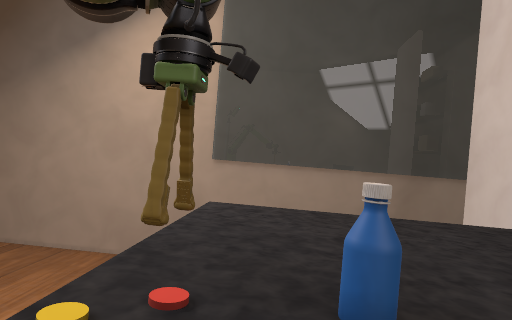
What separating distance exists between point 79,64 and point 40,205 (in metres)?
1.299

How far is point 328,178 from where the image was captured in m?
2.909

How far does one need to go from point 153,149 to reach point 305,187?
1.348m

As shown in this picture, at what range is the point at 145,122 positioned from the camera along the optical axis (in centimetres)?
302.7

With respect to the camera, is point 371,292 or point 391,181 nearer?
point 371,292

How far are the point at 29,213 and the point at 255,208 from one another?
2.833m

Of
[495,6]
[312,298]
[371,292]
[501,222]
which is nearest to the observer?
[371,292]

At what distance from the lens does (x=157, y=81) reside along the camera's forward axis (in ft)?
1.230

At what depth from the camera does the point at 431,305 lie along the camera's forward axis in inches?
17.38

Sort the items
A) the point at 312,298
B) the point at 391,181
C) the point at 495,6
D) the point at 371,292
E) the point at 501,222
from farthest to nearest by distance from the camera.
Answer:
the point at 391,181 > the point at 495,6 > the point at 501,222 > the point at 312,298 > the point at 371,292

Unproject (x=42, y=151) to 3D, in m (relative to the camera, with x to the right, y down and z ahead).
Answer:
(-1.900, -0.076, 3.098)

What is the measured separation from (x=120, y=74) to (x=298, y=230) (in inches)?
106.55

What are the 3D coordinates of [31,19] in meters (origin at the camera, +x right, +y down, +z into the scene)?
(-2.001, -1.252, 3.103)

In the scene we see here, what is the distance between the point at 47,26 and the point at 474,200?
143.11 inches

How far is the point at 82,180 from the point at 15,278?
3.130 feet

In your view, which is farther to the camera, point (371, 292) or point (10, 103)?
point (10, 103)

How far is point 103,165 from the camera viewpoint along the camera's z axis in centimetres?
305.6

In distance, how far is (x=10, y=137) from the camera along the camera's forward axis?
3121mm

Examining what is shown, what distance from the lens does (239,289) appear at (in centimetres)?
44.3

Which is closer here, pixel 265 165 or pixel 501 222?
pixel 501 222

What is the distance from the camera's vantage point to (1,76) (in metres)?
3.126

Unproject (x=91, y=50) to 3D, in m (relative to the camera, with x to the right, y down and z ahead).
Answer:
(-1.446, -0.963, 3.062)

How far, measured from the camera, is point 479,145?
2.154 m
